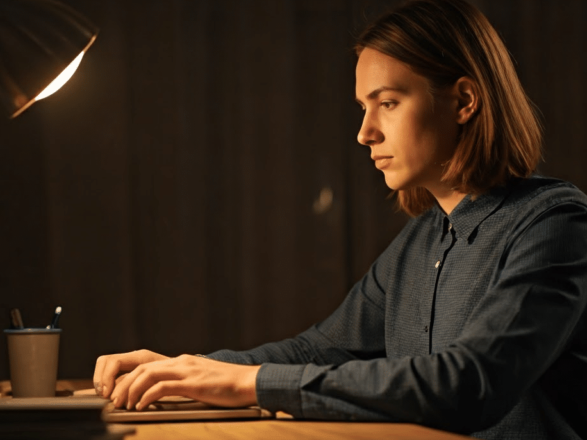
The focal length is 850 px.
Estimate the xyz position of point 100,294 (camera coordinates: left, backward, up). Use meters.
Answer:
(0.73, -3.18, -0.28)

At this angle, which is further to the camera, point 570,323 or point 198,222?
point 198,222

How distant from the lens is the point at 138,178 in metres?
3.22

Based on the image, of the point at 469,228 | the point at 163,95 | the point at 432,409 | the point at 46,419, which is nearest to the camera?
the point at 46,419

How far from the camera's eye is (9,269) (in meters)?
3.17

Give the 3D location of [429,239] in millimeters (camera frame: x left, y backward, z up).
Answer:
(-253, -1604, -37)

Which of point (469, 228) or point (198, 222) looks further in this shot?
point (198, 222)

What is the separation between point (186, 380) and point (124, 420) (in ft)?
0.30

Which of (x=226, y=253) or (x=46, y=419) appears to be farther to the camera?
(x=226, y=253)

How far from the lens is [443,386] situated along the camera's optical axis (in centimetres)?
101

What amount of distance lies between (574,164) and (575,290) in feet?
7.98

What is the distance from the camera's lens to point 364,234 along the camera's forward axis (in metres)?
3.33

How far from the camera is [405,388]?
1.02 meters

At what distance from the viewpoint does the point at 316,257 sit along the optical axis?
130 inches

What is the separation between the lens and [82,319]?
10.4 ft

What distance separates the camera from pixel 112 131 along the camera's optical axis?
3.18 m

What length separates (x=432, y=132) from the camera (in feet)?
4.68

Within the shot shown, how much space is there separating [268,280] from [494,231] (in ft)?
6.48

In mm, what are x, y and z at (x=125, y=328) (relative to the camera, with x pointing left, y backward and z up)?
(633, -3187, -408)

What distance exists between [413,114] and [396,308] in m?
0.37

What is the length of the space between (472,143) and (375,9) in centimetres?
203

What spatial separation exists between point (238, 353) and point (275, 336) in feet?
5.90

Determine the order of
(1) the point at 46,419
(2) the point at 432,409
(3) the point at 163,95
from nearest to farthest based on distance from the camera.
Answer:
(1) the point at 46,419 → (2) the point at 432,409 → (3) the point at 163,95
